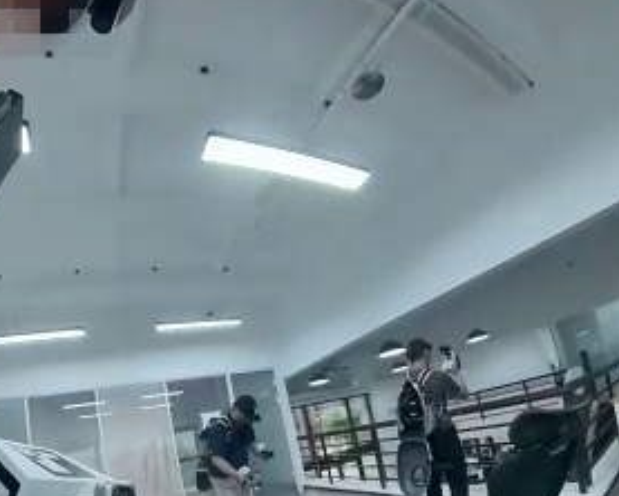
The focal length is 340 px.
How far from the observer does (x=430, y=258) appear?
3513 mm

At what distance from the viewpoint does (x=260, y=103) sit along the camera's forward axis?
2.825 m

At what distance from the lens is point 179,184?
328.3cm

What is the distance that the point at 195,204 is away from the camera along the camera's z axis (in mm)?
3546

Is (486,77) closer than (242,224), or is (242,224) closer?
(486,77)

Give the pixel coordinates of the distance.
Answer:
(432,418)

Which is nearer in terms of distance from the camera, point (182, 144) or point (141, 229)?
point (182, 144)

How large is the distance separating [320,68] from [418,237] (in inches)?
76.79

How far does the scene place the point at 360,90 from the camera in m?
1.935

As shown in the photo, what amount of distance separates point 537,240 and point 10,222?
4.840 m

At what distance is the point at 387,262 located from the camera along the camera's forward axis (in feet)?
13.204

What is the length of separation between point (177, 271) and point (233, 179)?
170.6cm

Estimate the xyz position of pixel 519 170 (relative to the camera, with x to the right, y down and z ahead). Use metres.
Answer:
(1.791, -0.757, 2.808)

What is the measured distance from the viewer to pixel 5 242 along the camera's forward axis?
3012 millimetres

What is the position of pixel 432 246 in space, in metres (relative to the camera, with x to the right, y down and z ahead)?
(1.273, -0.049, 3.516)

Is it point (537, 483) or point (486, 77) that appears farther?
point (486, 77)

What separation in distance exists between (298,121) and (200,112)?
2.683 ft

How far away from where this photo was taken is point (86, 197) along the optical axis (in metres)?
3.028
